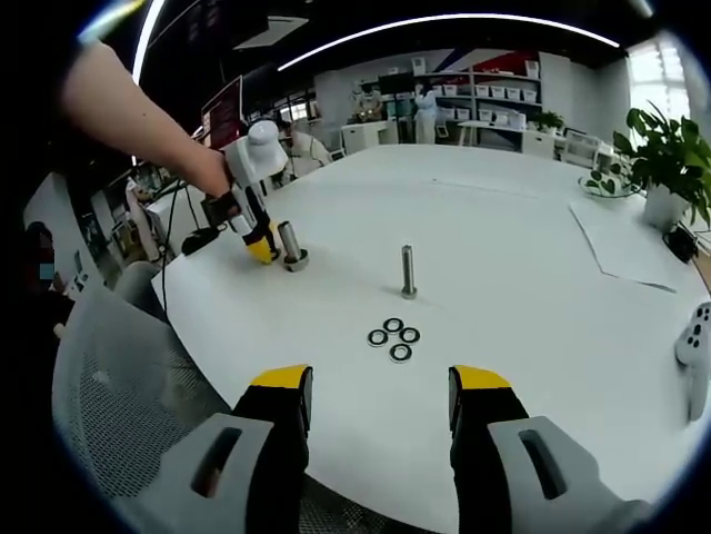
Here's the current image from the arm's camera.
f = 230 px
Work out how far the surface at 549,343 is from the surface at 322,396. Measure in centimetres. Number only. -> 21.3
The surface at 322,396 is it farther from camera than the surface at 391,353? -> no
How far away does the surface at 571,298 sit from the point where this was shot in centimetres? Number only. -> 19.8
Which lies at the greater depth: the surface at 350,317 or the surface at 370,388? -> surface at 350,317
